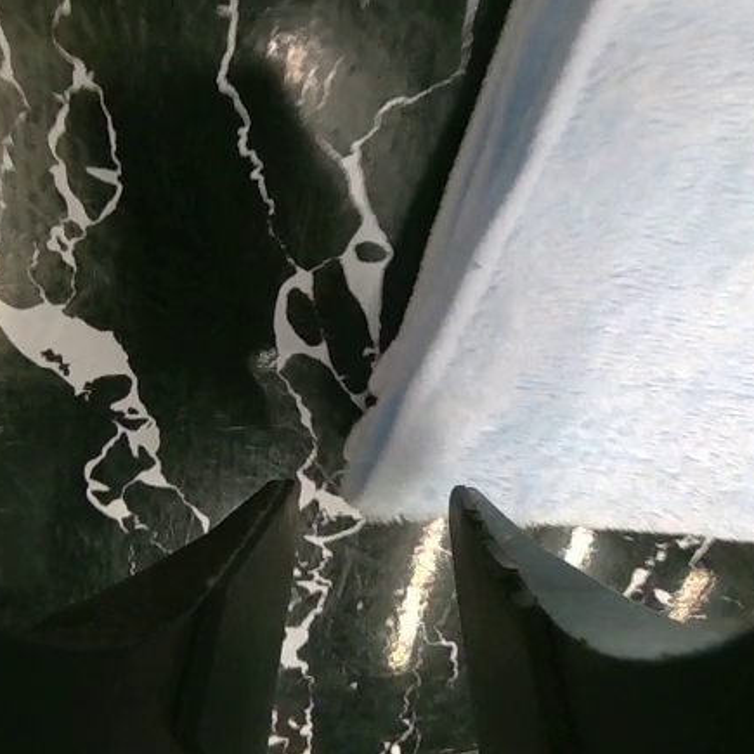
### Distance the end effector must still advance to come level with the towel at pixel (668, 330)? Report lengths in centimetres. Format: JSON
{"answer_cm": 3.6}

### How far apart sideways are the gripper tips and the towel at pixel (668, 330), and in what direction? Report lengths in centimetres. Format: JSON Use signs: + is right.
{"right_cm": 6.9}

